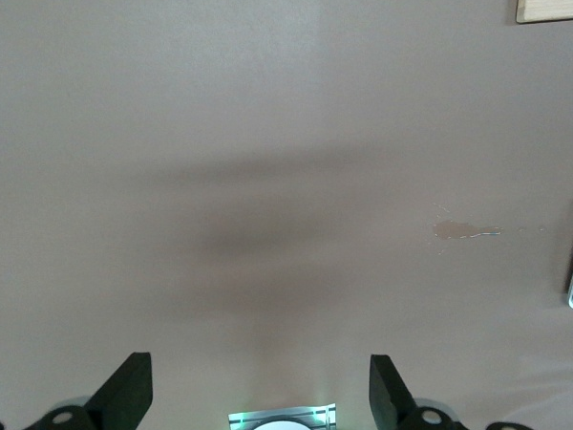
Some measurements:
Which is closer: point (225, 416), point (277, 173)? point (277, 173)
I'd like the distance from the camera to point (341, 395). about 66.0 cm
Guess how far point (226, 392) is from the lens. about 63.9 cm
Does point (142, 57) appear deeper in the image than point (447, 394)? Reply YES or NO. NO
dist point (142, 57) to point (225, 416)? about 59.6 cm
